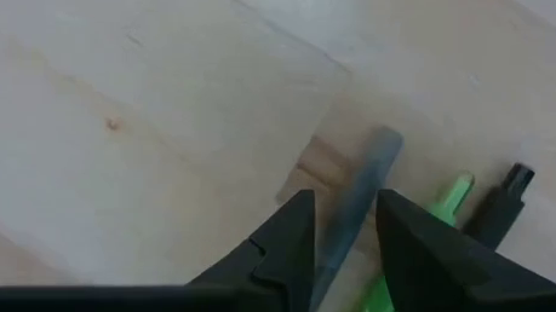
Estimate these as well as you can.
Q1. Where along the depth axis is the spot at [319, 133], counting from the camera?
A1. 4.5 in

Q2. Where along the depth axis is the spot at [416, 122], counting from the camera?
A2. 4.4 in

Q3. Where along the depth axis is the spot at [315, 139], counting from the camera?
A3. 4.5 in

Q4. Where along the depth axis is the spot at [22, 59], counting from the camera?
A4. 4.6 in

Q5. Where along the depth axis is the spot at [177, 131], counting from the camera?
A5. 4.6 in

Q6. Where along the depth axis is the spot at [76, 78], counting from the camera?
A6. 4.6 in

